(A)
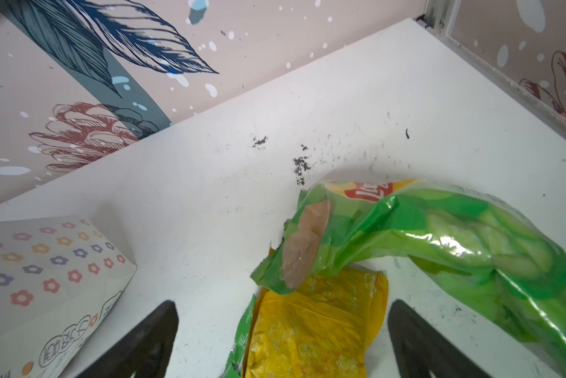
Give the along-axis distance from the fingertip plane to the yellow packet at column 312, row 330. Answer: 41 mm
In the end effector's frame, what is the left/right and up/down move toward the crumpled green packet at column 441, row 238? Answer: 81 mm to the right, 17 mm up
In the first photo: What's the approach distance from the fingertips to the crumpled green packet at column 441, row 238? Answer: 26 mm
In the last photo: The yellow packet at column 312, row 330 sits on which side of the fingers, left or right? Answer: Right
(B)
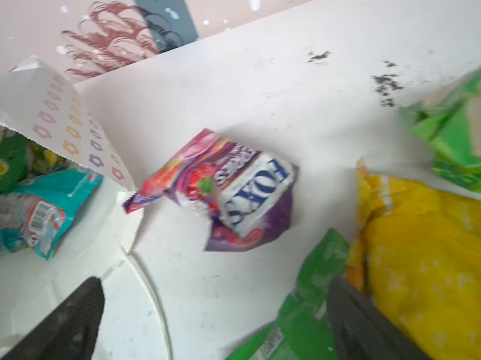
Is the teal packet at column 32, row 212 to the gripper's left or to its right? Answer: Left
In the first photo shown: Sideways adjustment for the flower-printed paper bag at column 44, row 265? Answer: 248 mm to the left
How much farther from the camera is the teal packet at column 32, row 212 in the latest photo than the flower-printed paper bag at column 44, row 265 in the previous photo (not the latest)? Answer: 58 mm
